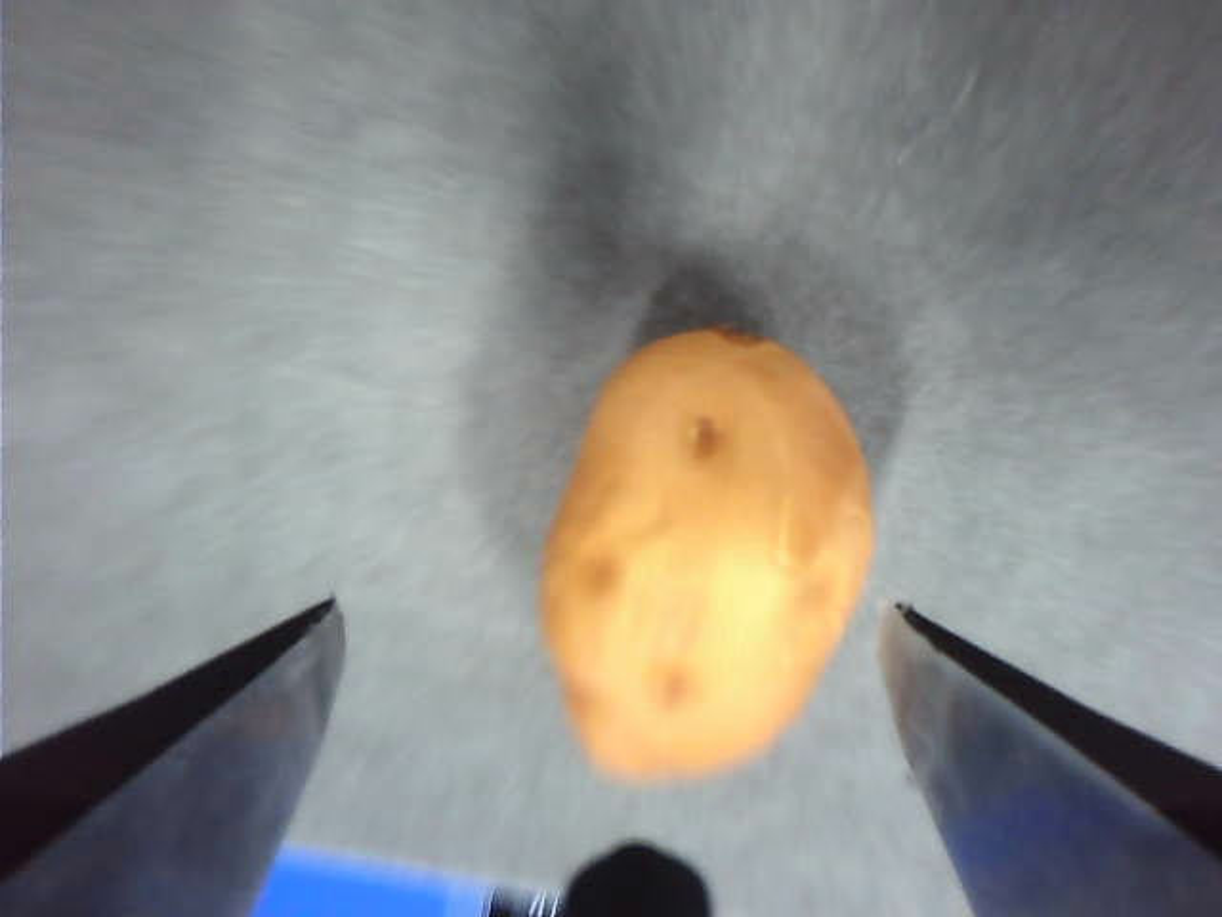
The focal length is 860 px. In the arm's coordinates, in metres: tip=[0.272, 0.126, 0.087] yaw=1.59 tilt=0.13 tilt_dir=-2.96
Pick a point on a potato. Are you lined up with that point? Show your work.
Potato: pixel (709, 547)
Where the gripper would land: (628, 557)
Error right in the picture ≈ 0.015 m
Error up in the picture ≈ 0.004 m
Picture right, in the arm's axes = (cos(yaw), sin(yaw)) = (cos(1.59), sin(1.59)) = (-0.019, 1.000)
Picture up, in the arm's axes = (-sin(yaw), cos(yaw)) = (-1.000, -0.019)
Move = error right · picture right + error up · picture up = 0.015 · (-0.019, 1.000) + 0.004 · (-1.000, -0.019) = (-0.004, 0.015) m
Goal = tip + move = (0.272, 0.126) + (-0.004, 0.015) = (0.268, 0.141) m
Distance to move = √((-0.004)² + 0.015²) = 0.016 m
Lined up (within 0.02 m)? 0.016 < 0.02, so yes
